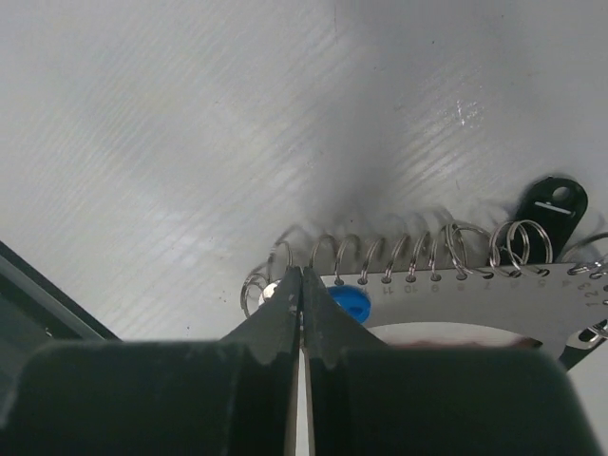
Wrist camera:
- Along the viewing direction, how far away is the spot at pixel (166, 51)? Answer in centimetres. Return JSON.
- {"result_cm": 14}
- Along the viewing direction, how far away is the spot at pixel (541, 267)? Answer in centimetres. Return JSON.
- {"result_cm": 15}
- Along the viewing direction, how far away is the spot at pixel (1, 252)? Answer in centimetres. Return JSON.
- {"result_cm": 21}
